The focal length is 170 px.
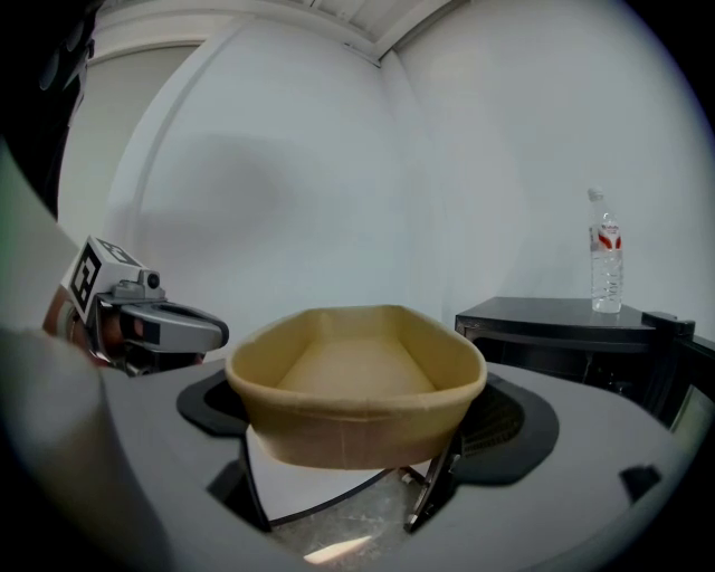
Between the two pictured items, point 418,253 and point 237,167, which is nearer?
point 237,167

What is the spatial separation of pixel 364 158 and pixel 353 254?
1.323 feet

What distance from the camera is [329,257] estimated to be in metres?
0.502

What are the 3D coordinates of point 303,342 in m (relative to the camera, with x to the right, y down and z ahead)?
(-0.052, 0.059, 0.152)

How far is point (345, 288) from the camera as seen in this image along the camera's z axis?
53.1 cm

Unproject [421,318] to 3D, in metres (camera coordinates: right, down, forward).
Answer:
(0.053, 0.032, 0.133)

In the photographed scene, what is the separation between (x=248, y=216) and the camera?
0.373 m

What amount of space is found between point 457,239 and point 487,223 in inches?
4.95

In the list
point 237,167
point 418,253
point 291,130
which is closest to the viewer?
point 237,167

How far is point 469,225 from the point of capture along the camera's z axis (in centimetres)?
54.0

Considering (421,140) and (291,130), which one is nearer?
(291,130)

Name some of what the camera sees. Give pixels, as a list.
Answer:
- container [359, 385]
- fridge [560, 330]

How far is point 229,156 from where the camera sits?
33.0cm

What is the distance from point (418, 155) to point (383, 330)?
2.804 feet

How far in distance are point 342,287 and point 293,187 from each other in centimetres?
33.8

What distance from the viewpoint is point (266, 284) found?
400mm

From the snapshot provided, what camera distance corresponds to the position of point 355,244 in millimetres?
555

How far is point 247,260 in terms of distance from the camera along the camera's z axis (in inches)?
14.74
